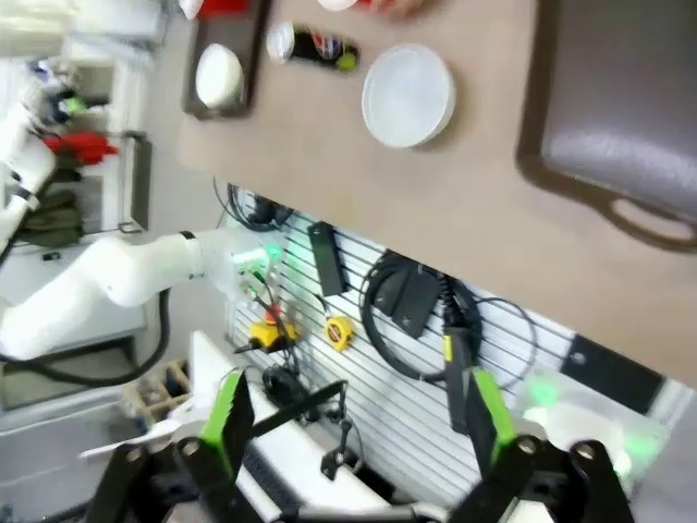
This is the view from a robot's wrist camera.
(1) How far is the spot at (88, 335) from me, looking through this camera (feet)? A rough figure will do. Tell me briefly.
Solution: Roughly 13 feet.
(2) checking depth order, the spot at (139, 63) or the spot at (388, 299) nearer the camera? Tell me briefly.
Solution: The spot at (388, 299) is nearer the lens.
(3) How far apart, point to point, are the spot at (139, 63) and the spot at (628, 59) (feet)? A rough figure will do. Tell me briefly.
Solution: 13 feet
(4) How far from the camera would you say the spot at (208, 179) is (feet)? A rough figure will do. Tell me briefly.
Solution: Roughly 9 feet from the viewpoint.
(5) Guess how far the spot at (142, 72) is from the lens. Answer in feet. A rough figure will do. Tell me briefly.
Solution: Approximately 10 feet.
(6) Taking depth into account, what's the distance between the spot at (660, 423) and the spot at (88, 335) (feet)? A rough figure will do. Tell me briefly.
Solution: Around 17 feet, point to point.
